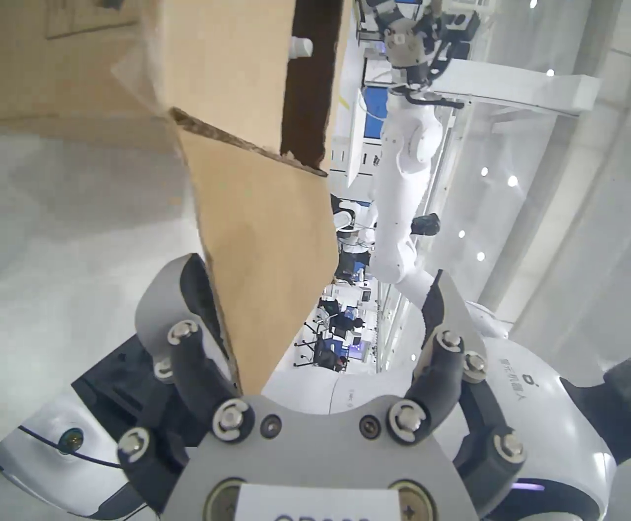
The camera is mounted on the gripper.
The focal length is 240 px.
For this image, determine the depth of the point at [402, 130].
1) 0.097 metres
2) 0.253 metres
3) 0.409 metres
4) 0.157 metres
3)

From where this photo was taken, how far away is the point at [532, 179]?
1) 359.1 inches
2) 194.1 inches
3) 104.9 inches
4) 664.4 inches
2)

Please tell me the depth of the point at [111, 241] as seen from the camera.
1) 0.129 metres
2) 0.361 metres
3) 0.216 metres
3)

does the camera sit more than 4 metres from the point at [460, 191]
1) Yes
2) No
1)

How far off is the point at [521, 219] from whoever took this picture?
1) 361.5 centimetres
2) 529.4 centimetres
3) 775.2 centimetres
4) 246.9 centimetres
2)

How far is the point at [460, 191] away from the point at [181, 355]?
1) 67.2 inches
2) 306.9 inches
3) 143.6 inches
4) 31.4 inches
2)

